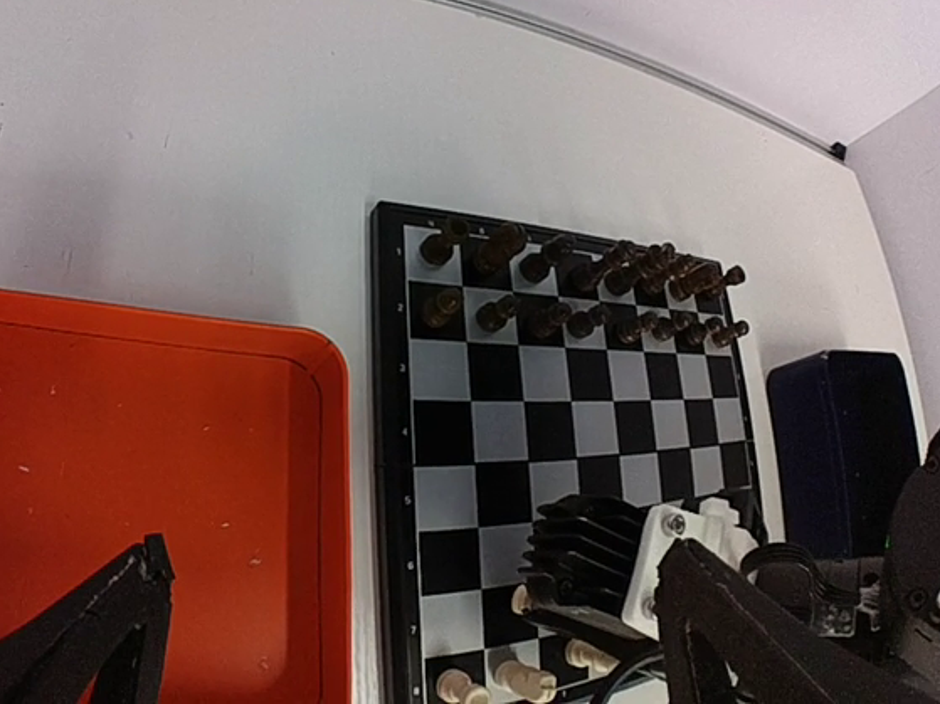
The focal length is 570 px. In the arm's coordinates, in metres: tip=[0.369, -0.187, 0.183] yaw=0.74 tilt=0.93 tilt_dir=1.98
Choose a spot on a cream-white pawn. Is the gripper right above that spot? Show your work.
Cream-white pawn: at (458, 679)
Where the gripper would land: (263, 549)
Gap right in the picture ≈ 0.087 m
Gap up in the picture ≈ -0.063 m
Picture right, in the arm's axes = (cos(yaw), sin(yaw)) = (cos(0.74), sin(0.74)) = (0.738, 0.674)
Picture up, in the arm's axes = (-sin(yaw), cos(yaw)) = (-0.674, 0.738)
Move = gap right * picture right + gap up * picture up = 0.087 * (0.738, 0.674) + (-0.063) * (-0.674, 0.738) = (0.107, 0.012) m
Target = tip + move = (0.369, -0.187) + (0.107, 0.012) = (0.476, -0.175) m
Distance to move = sqrt(0.107^2 + 0.012^2) = 0.108 m
Lined up (within 0.02 m)? 0.108 >= 0.02, so no
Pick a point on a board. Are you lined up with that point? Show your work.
Board: at (503, 422)
Where the gripper would land: (263, 549)
Gap right in the picture ≈ 0.117 m
Gap up in the picture ≈ 0.066 m
Picture right, in the arm's axes = (cos(yaw), sin(yaw)) = (cos(0.74), sin(0.74)) = (0.738, 0.674)
Picture up, in the arm's axes = (-sin(yaw), cos(yaw)) = (-0.674, 0.738)
Move = gap right * picture right + gap up * picture up = 0.117 * (0.738, 0.674) + 0.066 * (-0.674, 0.738) = (0.042, 0.128) m
Target = tip + move = (0.369, -0.187) + (0.042, 0.128) = (0.411, -0.059) m
Distance to move = sqrt(0.042^2 + 0.128^2) = 0.135 m
Lined up (within 0.02 m)? 0.135 >= 0.02, so no
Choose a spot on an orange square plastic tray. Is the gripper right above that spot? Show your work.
Orange square plastic tray: at (66, 430)
Where the gripper would land: (263, 549)
Gap right in the picture ≈ -0.096 m
Gap up in the picture ≈ 0.043 m
Picture right, in the arm's axes = (cos(yaw), sin(yaw)) = (cos(0.74), sin(0.74)) = (0.738, 0.674)
Picture up, in the arm's axes = (-sin(yaw), cos(yaw)) = (-0.674, 0.738)
Move = gap right * picture right + gap up * picture up = -0.096 * (0.738, 0.674) + 0.043 * (-0.674, 0.738) = (-0.100, -0.033) m
Target = tip + move = (0.369, -0.187) + (-0.100, -0.033) = (0.269, -0.220) m
Distance to move = sqrt((-0.100)^2 + (-0.033)^2) = 0.105 m
Lined up (within 0.02 m)? 0.105 >= 0.02, so no
